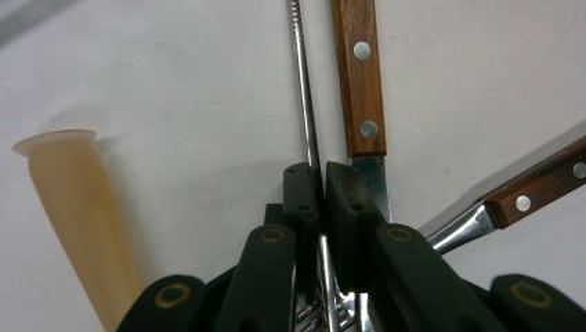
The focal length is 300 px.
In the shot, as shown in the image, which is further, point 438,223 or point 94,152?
point 438,223

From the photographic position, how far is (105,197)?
0.314 ft

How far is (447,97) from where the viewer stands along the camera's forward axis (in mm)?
119

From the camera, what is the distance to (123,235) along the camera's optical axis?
97 mm

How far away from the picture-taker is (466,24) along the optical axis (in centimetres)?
12.0

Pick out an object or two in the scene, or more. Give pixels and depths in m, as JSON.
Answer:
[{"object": "wooden-handled knife", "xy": [358, 76], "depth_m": 0.105}, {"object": "thin metal rod", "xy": [304, 104], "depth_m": 0.111}, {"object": "pale cream tube", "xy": [79, 208], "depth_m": 0.090}]

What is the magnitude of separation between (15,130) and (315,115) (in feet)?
0.337

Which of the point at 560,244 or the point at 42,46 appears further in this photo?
the point at 560,244

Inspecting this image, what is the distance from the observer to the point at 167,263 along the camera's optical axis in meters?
0.105

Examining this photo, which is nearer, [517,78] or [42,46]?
[42,46]

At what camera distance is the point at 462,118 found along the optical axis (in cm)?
11.9

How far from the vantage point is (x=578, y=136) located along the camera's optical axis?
125 millimetres

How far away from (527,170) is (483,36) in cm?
5.7

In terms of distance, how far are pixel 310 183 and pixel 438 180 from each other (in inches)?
2.42

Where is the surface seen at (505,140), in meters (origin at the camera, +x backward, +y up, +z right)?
(-0.121, 0.011, 0.086)

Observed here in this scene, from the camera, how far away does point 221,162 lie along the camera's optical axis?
0.354 ft

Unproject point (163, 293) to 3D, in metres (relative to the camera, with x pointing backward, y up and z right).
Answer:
(-0.053, -0.023, -0.023)

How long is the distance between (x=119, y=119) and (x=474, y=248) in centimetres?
14.2
